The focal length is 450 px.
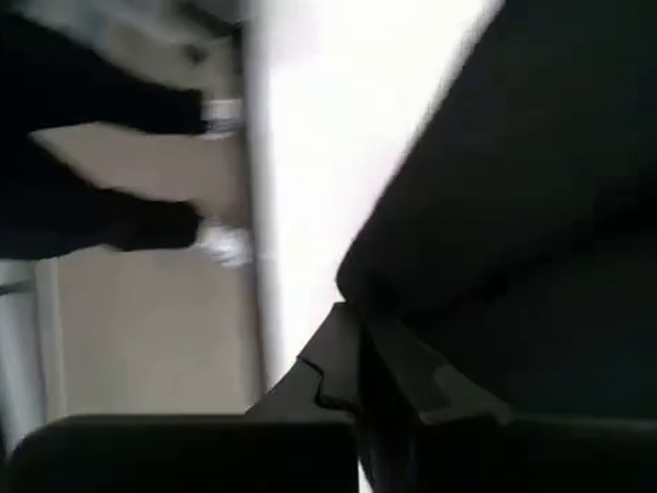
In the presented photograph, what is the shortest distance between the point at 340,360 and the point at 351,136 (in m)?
0.19

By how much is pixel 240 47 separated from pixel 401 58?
99 mm

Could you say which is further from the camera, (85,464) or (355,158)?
(355,158)

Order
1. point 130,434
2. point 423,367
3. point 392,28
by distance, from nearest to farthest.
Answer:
point 130,434 → point 423,367 → point 392,28

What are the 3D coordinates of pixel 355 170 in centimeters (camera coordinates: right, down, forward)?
(1.5, -4.2, 24.9)

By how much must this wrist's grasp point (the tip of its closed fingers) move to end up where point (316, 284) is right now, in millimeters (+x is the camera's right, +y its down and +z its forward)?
(-13, 3, 149)

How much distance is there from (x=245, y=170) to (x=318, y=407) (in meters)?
0.23

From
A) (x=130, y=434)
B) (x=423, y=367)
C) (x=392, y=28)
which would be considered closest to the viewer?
(x=130, y=434)

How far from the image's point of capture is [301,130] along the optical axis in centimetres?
26.3

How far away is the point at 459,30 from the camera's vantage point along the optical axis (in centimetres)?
22.4

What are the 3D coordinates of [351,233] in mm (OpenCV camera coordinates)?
(12, -7, 250)

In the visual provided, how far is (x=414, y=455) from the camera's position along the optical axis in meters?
0.06

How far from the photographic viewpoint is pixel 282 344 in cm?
26.7

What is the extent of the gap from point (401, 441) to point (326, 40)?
0.24m

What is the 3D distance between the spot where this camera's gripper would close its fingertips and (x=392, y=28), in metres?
0.19

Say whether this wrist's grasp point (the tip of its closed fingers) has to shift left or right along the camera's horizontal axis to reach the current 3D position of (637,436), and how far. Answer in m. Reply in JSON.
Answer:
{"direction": "right", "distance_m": 0.018}

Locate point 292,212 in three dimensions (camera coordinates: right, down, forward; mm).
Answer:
(-22, -20, 265)

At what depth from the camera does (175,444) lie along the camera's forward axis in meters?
0.03

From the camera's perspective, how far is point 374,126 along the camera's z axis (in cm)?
24.4

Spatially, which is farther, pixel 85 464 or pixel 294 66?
pixel 294 66

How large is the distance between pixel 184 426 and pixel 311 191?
0.757 feet

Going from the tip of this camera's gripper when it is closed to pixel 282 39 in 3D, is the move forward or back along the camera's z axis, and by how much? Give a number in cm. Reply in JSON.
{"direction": "forward", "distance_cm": 15.7}

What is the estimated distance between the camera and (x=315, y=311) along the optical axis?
25.8 cm

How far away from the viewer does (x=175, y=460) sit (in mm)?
35

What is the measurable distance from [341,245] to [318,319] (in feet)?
0.15

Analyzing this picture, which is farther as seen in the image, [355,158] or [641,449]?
[355,158]

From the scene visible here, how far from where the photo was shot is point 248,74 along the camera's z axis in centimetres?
27.3
